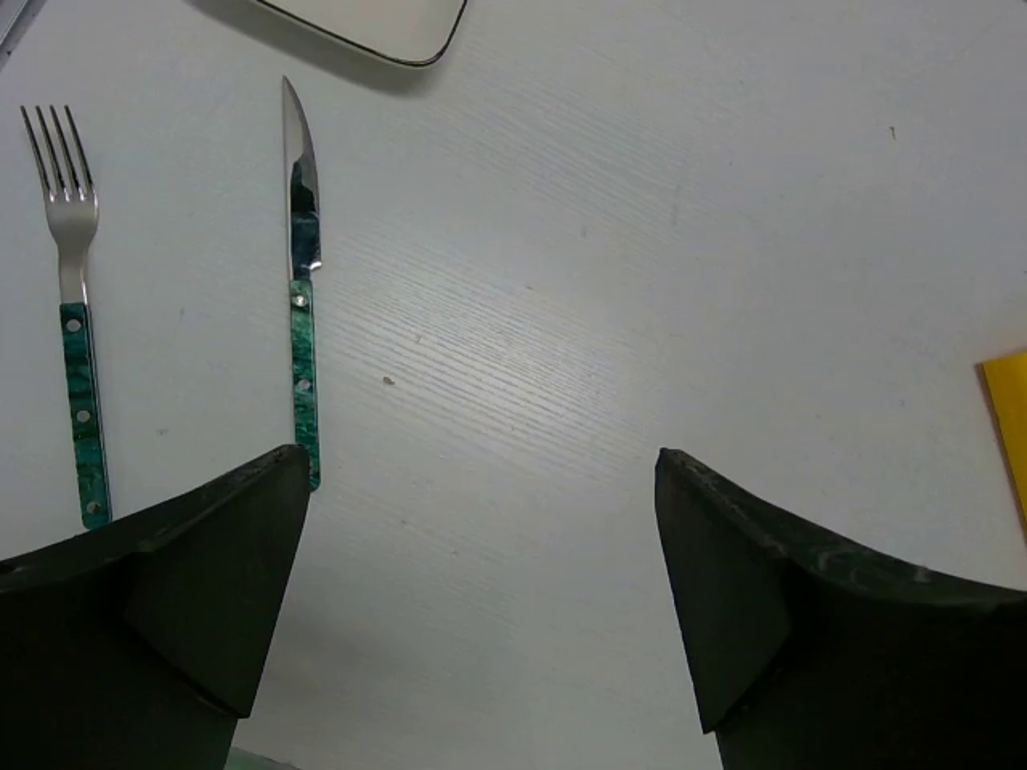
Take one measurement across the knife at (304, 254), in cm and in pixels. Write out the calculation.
Actual span ≈ 22.2 cm
Edges: (299, 99), (312, 489)
Apparent span = √((312 - 299)² + (489 - 99)²) = 390 px
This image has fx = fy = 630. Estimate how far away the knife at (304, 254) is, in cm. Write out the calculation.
Depth = focal length · actual span / apparent span = 630 · 22.2 / 390 = 35.9 cm
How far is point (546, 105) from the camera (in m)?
0.394
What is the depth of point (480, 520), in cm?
36.2
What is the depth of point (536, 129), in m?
0.391
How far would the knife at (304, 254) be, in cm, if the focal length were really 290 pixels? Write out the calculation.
Depth = focal length · actual span / apparent span = 290 · 22.2 / 390 = 16.5 cm
